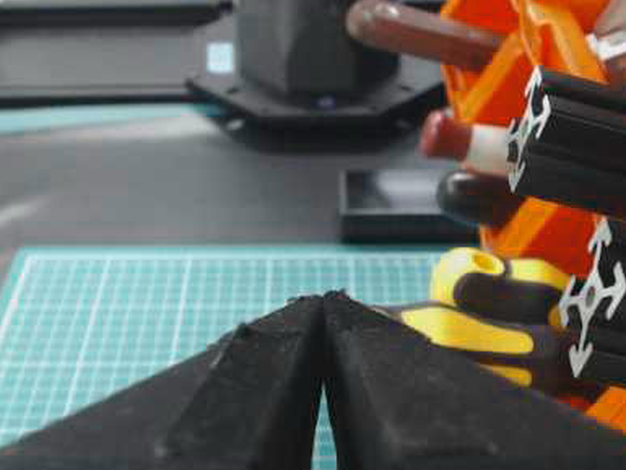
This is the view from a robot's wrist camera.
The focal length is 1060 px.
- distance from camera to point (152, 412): 9.4 centimeters
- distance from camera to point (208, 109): 70.0 centimeters
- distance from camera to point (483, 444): 9.1 centimeters
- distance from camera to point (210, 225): 59.5 centimeters
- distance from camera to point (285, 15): 63.6 centimeters
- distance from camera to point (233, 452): 8.5 centimeters
